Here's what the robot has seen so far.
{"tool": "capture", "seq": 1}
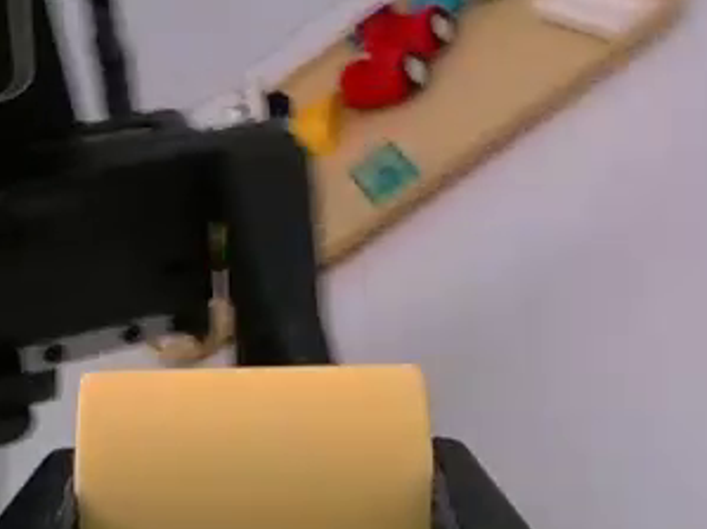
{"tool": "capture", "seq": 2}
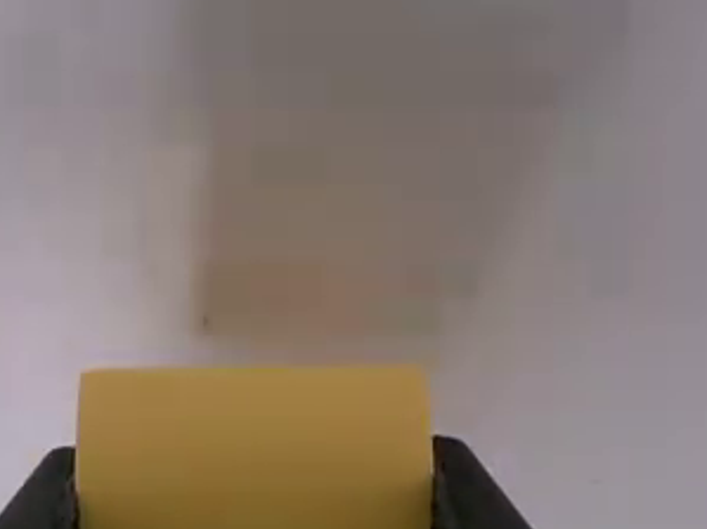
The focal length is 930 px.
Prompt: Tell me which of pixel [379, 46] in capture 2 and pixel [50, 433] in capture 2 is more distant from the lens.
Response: pixel [50, 433] in capture 2

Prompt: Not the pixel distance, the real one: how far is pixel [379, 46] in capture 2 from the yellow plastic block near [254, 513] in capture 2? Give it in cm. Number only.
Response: 4.9

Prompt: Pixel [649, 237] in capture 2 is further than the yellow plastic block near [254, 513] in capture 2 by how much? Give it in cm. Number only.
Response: 3.5

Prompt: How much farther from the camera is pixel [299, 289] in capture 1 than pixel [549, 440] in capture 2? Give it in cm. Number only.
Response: 3.6

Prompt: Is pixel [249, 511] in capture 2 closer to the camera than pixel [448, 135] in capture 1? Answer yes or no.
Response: Yes.

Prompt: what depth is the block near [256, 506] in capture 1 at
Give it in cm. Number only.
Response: 8.2

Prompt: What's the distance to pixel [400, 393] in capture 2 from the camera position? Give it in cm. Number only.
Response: 8.7

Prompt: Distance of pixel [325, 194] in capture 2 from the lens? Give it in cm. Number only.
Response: 11.2

